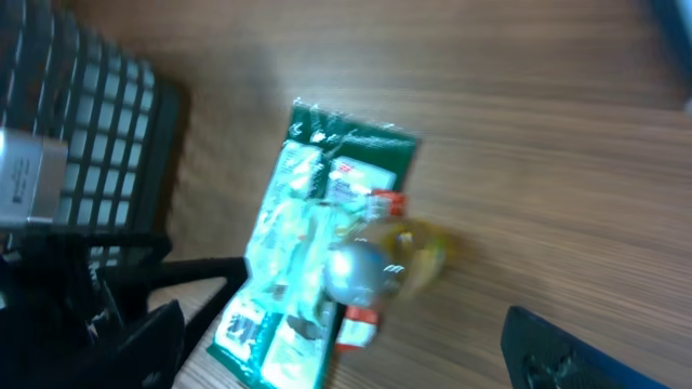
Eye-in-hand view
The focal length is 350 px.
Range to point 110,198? Around 41 cm.
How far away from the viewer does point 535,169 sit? Around 29 cm.
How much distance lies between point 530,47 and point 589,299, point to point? Around 21 cm.
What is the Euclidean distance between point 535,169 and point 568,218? Around 5 cm.
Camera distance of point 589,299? Around 26 cm.
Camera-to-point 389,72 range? Around 35 cm.
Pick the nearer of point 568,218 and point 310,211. Point 568,218.
